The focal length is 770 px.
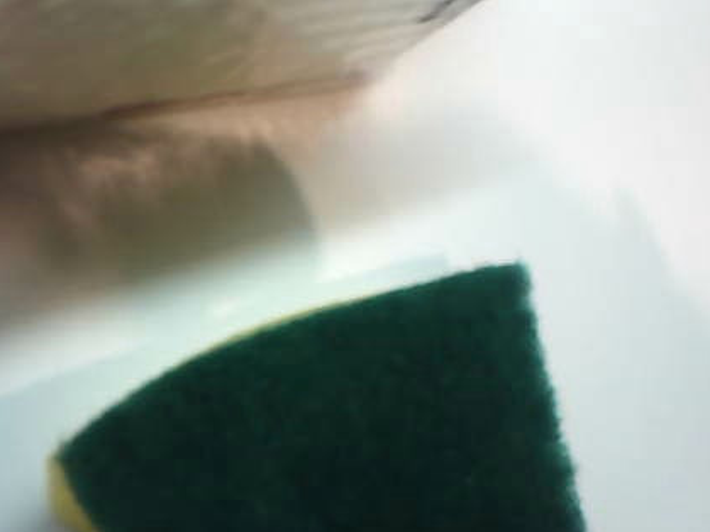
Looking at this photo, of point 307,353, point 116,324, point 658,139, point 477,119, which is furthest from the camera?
point 658,139

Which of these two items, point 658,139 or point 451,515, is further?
point 658,139

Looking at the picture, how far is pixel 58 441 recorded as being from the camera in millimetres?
101

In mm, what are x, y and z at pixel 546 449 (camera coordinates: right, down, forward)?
(25, 24, 98)

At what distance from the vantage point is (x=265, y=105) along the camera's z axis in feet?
0.42

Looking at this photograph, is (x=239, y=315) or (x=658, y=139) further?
(x=658, y=139)

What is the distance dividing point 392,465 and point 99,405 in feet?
0.14

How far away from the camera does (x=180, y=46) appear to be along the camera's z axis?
0.10 metres

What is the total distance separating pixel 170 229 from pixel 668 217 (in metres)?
0.13

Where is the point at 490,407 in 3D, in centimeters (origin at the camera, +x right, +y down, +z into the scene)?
(1.7, 1.8, 9.4)

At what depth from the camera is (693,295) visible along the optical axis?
18.6 cm

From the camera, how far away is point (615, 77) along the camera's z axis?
0.606 feet

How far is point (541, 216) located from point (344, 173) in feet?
0.16

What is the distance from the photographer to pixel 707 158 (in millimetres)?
201

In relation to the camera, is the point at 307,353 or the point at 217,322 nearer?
the point at 307,353

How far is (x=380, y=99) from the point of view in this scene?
0.467 ft

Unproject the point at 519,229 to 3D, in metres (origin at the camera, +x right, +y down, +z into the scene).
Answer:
(0.033, -0.007, 0.156)

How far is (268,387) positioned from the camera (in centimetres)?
8.3

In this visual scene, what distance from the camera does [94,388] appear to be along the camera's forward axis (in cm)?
10.4

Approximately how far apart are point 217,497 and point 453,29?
0.363 ft

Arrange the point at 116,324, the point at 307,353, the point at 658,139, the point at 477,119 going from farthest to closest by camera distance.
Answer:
the point at 658,139
the point at 477,119
the point at 116,324
the point at 307,353

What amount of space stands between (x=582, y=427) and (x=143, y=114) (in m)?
0.10

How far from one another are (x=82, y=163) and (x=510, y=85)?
0.302 ft
